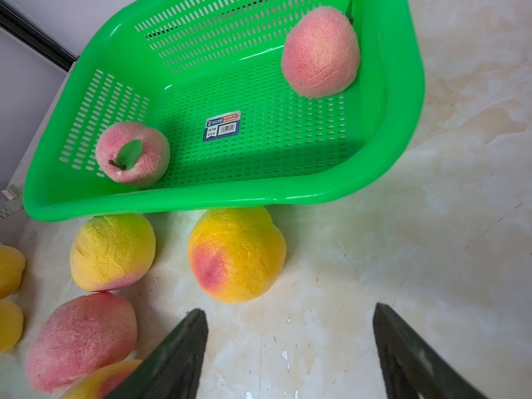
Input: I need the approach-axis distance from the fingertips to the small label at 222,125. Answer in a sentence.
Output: The small label at 222,125 lies ahead of the gripper tips, along the gripper axis, by 9.5in.
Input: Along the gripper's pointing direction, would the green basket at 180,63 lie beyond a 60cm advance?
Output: No
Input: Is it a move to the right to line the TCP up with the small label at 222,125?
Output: No
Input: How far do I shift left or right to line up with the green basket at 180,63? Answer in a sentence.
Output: To line the gripper up with the green basket at 180,63, it needs to move 6.6in left.
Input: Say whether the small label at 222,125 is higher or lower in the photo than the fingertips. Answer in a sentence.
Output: In the photo, the small label at 222,125 appears higher than the fingertips.
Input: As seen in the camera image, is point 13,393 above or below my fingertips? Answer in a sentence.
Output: In the camera image, point 13,393 is below the fingertips.
